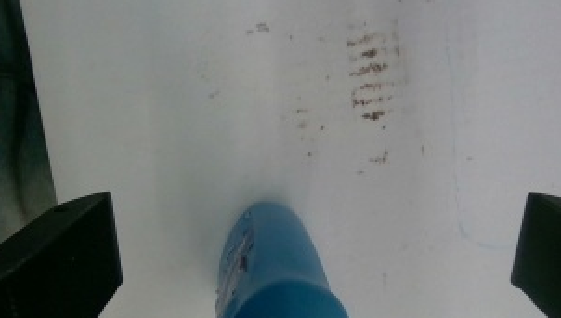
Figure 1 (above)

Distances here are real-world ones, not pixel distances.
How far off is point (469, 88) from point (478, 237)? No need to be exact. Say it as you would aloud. Twelve centimetres
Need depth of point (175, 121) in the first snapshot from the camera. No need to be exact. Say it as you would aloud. Thirty centimetres
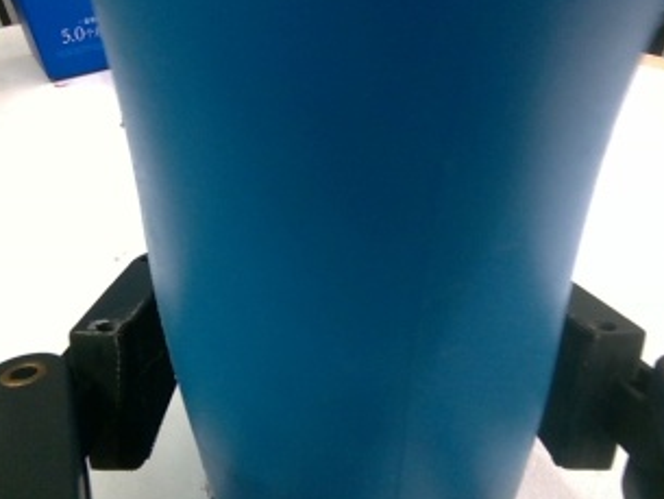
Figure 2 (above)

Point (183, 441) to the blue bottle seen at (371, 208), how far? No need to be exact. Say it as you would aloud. Twelve centimetres
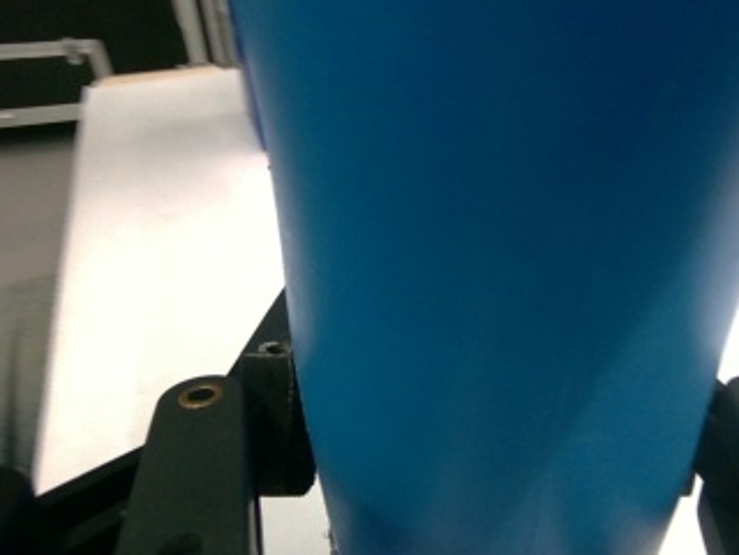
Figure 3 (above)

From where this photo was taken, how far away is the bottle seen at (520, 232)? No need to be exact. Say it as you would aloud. Four centimetres
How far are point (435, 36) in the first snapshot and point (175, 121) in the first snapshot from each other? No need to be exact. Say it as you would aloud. Twenty centimetres
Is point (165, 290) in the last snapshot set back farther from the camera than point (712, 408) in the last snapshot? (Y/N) Y
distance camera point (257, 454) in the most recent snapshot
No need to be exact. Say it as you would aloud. Eight centimetres
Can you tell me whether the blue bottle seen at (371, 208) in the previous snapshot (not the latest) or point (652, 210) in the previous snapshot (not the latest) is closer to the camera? The blue bottle seen at (371, 208) in the previous snapshot (not the latest)
